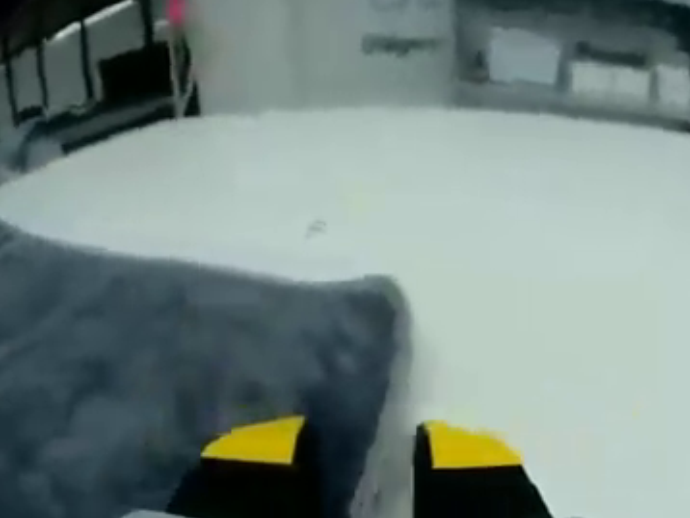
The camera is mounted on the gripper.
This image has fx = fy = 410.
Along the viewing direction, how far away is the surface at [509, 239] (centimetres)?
23.8

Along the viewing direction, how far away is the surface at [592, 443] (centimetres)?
10.8

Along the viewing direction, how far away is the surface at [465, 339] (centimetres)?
16.3

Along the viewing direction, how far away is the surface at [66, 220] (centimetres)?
33.2

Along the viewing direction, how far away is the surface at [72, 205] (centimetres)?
37.3

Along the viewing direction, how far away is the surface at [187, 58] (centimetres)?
223.0

